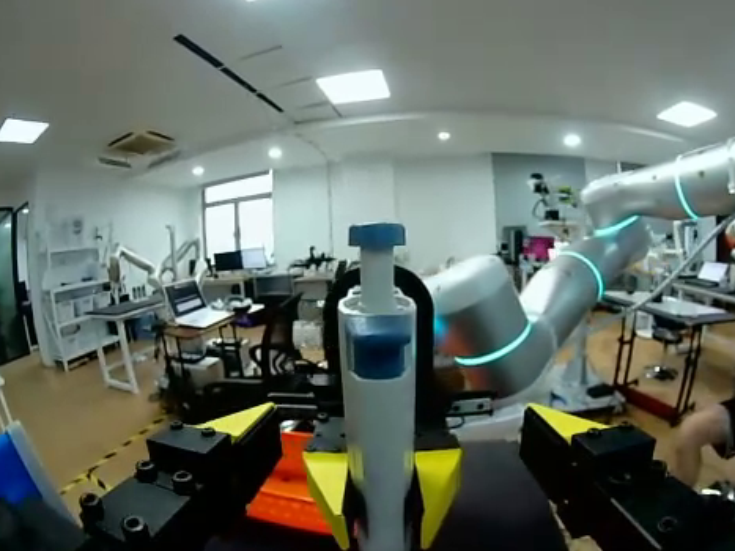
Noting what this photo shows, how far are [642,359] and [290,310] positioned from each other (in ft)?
10.52

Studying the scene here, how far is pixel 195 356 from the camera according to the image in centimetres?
249.8

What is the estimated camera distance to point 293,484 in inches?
19.44

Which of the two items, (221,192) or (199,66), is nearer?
(199,66)

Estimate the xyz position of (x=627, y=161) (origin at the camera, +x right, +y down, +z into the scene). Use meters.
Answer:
(4.513, -2.100, 4.340)

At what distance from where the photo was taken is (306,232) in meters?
5.47

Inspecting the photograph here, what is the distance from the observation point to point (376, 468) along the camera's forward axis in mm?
98

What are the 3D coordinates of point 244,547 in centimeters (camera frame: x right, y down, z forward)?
(-18.6, 37.8, 33.2)

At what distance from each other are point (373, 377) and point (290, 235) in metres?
5.62

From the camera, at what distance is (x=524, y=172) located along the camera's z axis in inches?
188.26

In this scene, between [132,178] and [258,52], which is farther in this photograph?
[132,178]

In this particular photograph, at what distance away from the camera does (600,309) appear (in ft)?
14.17

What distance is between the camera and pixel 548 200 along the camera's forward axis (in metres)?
1.96

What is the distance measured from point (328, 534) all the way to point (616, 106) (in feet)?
13.70

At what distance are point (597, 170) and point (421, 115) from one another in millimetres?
3504

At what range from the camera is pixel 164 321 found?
1.84 meters

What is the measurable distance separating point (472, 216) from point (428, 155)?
1207mm

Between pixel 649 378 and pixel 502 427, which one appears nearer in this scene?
pixel 502 427

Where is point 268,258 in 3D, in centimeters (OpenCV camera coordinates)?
(-169.9, -28.7, 555.4)

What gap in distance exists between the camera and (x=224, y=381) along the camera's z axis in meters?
1.26

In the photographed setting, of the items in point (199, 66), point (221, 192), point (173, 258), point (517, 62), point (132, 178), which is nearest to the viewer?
point (199, 66)

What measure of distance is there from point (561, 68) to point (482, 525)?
3.18m

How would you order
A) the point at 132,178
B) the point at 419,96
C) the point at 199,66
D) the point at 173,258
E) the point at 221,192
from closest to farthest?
the point at 199,66, the point at 173,258, the point at 419,96, the point at 132,178, the point at 221,192
